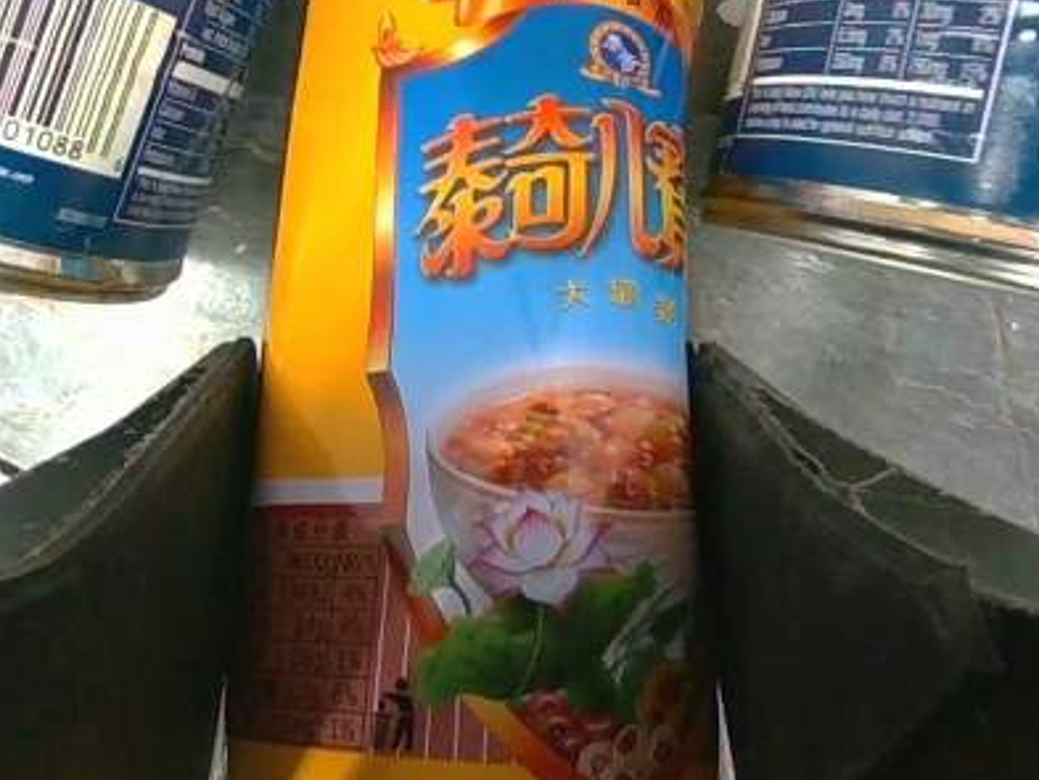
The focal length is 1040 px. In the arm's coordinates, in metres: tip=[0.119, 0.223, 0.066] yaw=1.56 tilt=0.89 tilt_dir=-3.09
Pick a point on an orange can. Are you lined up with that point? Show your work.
Orange can: at (474, 683)
Spot straight below the gripper: (470, 378)
Offset right in the image: about 0.004 m
Offset up in the image: about -0.027 m
Image right, in the arm's axes = (cos(yaw), sin(yaw)) = (cos(1.56), sin(1.56)) = (0.011, 1.000)
Image up, in the arm's axes = (-sin(yaw), cos(yaw)) = (-1.000, 0.011)
Move = offset right * image right + offset up * image up = 0.004 * (0.011, 1.000) + (-0.027) * (-1.000, 0.011) = (0.027, 0.004) m
Target = tip + move = (0.119, 0.223) + (0.027, 0.004) = (0.146, 0.227) m
Distance to move = sqrt(0.027^2 + 0.004^2) = 0.027 m
Lined up (within 0.02 m)? 0.027 >= 0.02, so no
